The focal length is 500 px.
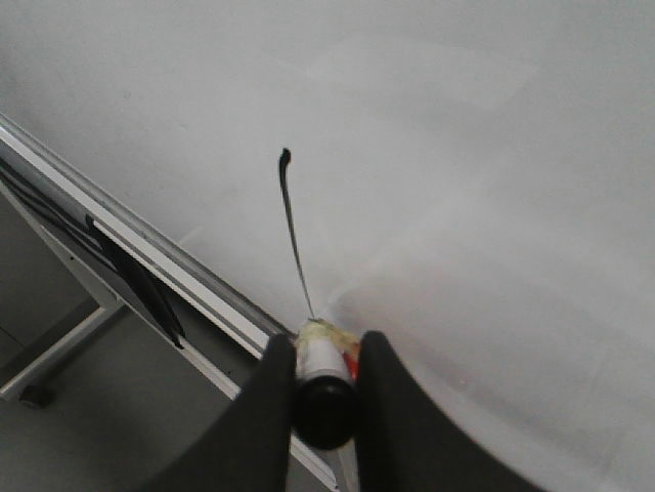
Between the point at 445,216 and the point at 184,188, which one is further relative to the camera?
the point at 184,188

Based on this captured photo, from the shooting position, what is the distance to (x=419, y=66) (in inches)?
3.88

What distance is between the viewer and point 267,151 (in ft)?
0.524

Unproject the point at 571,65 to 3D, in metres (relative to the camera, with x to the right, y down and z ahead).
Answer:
(0.038, -0.027, 0.080)

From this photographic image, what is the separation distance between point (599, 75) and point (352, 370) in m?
0.069

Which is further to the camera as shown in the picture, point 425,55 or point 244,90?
point 244,90

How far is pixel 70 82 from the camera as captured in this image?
24.1 centimetres

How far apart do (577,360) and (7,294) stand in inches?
45.96

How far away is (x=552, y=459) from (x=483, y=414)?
2.6 centimetres

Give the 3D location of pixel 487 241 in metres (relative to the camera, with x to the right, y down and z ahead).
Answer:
(0.037, 0.001, 0.120)

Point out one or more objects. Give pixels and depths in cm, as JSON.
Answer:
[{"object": "stroke", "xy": [286, 179], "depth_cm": 16.4}, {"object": "marker", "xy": [325, 382], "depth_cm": 9.2}]

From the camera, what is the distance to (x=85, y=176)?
1.182ft

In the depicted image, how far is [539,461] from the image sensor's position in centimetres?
18.2

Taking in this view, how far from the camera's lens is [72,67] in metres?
0.225

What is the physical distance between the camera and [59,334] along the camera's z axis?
1206 millimetres

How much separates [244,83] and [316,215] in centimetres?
4.8

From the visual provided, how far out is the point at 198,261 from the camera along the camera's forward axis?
31.0cm

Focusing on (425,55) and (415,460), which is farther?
(425,55)
